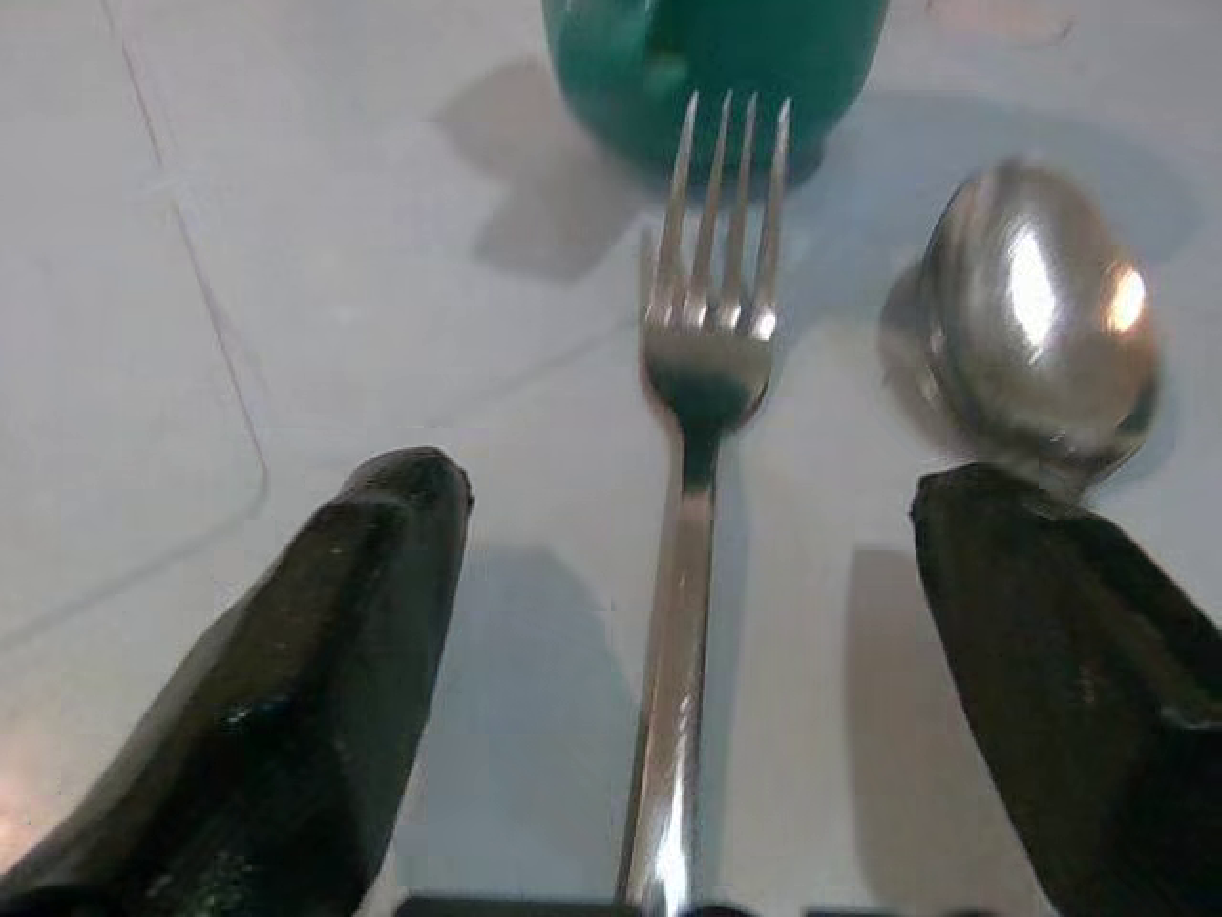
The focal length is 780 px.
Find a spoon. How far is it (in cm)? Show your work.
Position in the image: (1032, 325)
Edge pixels: (948, 202), (1128, 458)
Size in the image = √((1128 − 948)² + (458 − 202)²) = 313 px
Physical size ≈ 5.5 cm
Depth = focal length × physical size ÷ size in the image = 780 × 5.5 ÷ 313 = 13.7 cm
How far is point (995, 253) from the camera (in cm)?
13.0
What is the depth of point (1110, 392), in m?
0.122
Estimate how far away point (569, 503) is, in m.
0.122
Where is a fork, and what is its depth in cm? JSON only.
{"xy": [703, 383], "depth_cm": 13.6}
